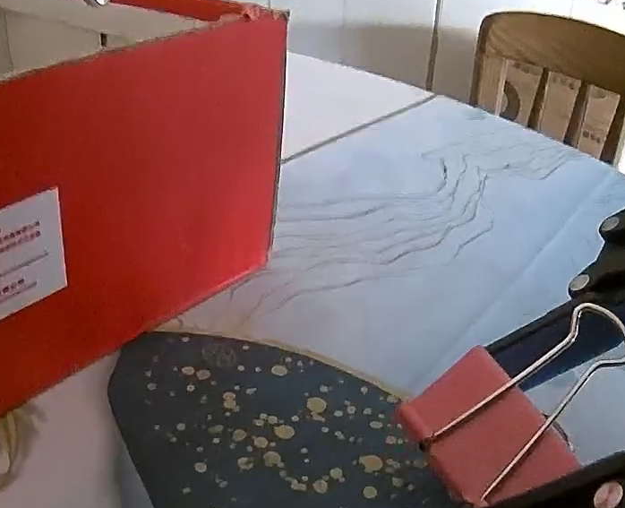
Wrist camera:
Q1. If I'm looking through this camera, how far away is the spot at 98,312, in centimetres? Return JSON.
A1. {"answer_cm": 21.3}

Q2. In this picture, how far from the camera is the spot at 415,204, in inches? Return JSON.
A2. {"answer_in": 13.7}

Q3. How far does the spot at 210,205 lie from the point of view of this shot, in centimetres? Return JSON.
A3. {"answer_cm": 23.6}

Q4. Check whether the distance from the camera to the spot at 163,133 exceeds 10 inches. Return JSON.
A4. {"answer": false}

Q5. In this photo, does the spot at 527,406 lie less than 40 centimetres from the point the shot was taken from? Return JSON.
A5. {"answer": true}

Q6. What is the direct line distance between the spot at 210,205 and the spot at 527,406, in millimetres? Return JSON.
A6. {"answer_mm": 126}

